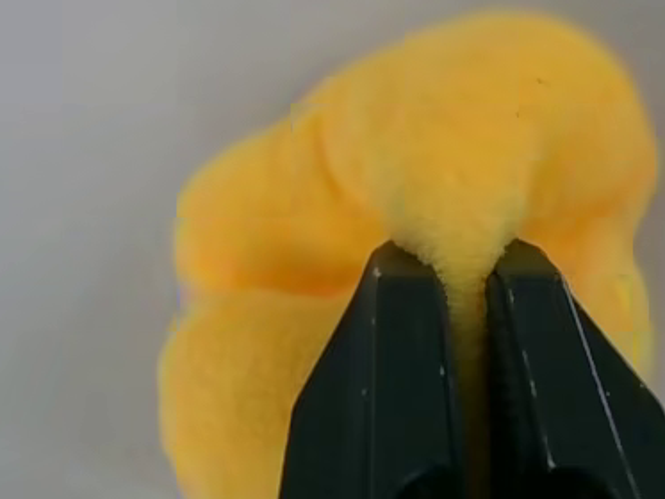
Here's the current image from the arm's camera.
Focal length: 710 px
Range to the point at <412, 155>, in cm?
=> 8.7 cm
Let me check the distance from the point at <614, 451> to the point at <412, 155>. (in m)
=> 0.042 m
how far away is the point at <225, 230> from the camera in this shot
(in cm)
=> 11.7 cm
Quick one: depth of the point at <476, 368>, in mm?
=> 75 mm
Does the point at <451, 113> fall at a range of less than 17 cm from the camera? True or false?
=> true
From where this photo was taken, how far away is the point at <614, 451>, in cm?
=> 5.9 cm
